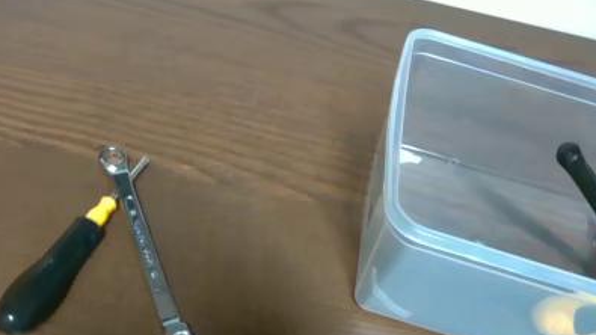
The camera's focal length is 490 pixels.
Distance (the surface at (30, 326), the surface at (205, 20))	352 mm
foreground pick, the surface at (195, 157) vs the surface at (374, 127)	The surface at (195, 157)
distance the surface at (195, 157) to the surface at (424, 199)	177 mm
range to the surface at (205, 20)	511 mm
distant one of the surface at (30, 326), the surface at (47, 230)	The surface at (47, 230)
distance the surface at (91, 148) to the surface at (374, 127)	235 mm
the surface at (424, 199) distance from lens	375 mm
